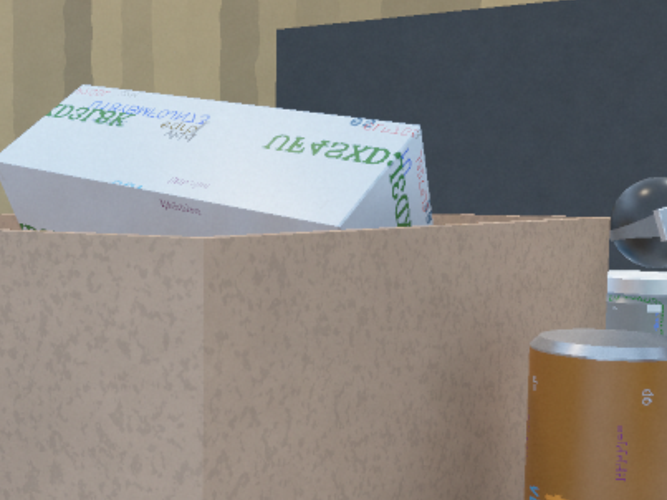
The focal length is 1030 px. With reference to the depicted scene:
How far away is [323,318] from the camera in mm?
368

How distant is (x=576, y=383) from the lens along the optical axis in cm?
43.4

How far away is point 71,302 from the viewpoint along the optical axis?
0.34m

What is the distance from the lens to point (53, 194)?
50.6cm

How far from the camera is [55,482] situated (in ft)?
1.13

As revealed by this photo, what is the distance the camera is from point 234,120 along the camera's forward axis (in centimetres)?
50.2

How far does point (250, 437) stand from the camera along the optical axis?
0.33m

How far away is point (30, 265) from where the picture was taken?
13.68 inches
